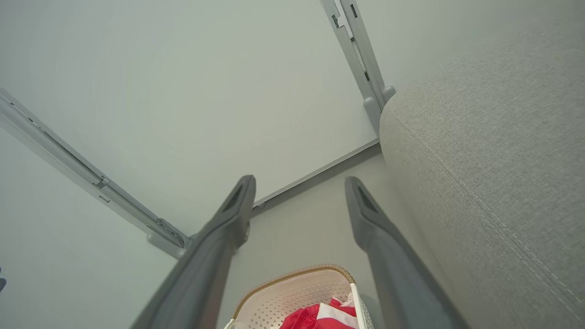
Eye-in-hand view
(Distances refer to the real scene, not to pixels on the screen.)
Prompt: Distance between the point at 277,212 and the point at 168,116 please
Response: 542 mm

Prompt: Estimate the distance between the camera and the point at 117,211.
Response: 774 mm

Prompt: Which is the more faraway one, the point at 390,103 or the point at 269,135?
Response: The point at 269,135

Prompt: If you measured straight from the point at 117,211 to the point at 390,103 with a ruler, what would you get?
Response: 924 mm

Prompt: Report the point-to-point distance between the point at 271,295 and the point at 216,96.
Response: 587 mm

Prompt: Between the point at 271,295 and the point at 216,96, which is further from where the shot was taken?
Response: The point at 216,96

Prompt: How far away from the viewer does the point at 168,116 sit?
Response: 733 mm

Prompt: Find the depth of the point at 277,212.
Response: 945 mm

